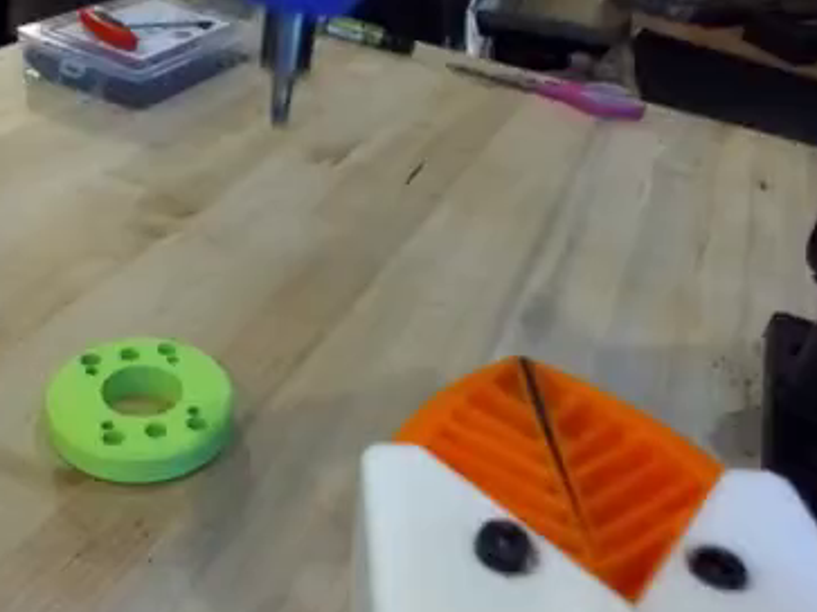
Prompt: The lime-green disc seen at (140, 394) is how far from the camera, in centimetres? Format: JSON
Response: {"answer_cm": 41.4}

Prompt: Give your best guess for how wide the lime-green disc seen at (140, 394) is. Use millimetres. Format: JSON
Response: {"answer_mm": 84}

